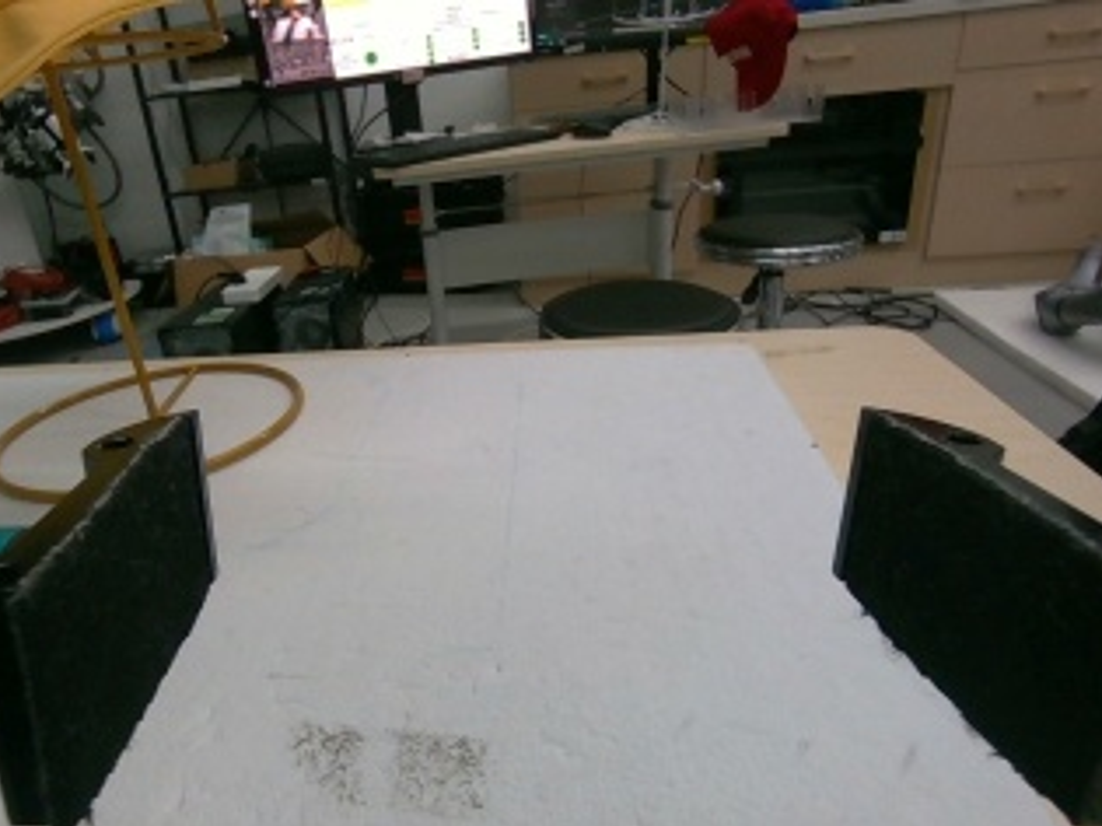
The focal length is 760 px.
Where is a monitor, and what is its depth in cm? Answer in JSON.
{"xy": [327, 43], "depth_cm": 164.2}
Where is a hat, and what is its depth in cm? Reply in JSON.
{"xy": [746, 43], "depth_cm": 139.5}
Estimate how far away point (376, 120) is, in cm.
305.8
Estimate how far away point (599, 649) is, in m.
0.221
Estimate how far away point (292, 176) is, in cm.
292.6
